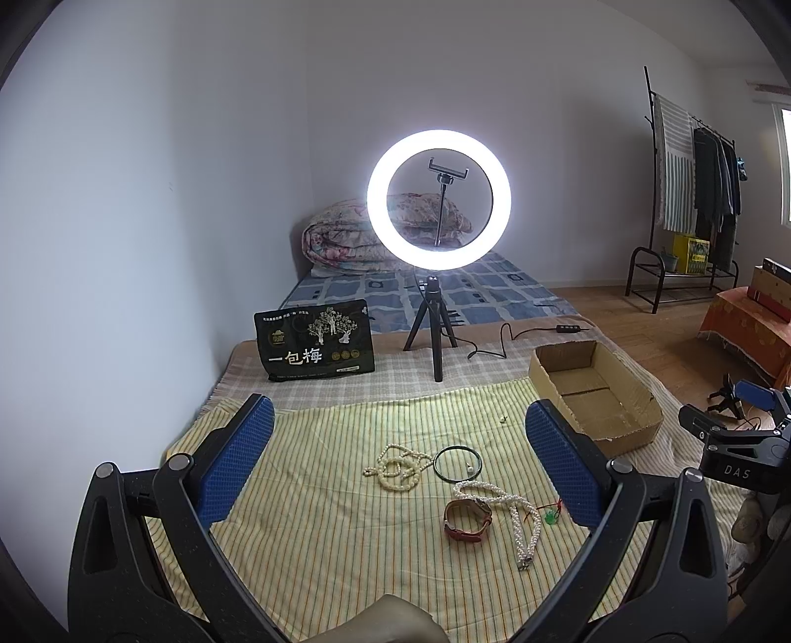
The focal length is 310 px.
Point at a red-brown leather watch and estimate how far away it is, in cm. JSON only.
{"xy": [467, 520], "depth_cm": 30.6}
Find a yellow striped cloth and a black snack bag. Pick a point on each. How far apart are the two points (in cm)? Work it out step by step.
Yellow striped cloth: at (322, 520), depth ≈ 31.3 cm
Black snack bag: at (314, 342), depth ≈ 59.6 cm
Difference across the image ≈ 21.5 cm
Depth difference = 59.6 − 31.3 = 28.3 cm
Total distance = √(difference across the image² + depth difference²) = √(21.5² + 28.3²) = 35.5 cm
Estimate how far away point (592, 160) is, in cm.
156.9
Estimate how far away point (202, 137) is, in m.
0.512
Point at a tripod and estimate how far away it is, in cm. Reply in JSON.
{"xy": [438, 317], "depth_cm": 60.2}
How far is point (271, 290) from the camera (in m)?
1.002
